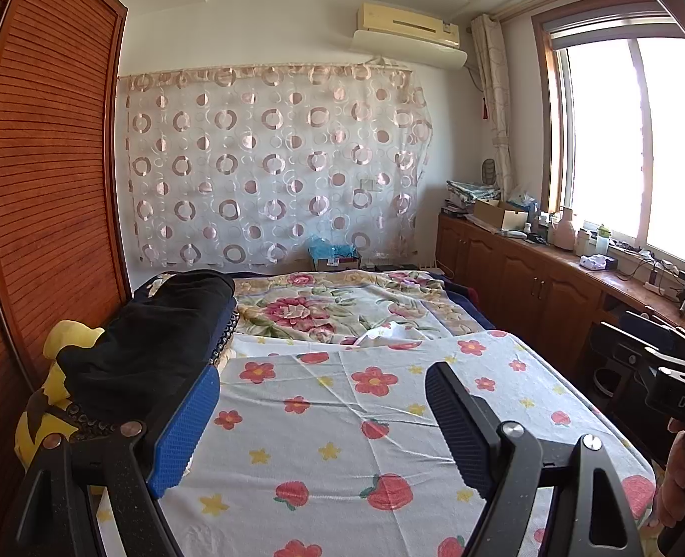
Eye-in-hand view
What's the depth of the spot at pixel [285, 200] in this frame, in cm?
I'd estimate 195.1 centimeters.

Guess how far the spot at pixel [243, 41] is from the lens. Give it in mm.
Approximately 1526 millimeters.

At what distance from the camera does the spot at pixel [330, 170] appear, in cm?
About 194.9 centimeters.

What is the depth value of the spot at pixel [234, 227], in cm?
About 192.6 centimeters from the camera.

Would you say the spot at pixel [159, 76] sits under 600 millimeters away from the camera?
Nope

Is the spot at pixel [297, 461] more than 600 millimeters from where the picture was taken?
Nope

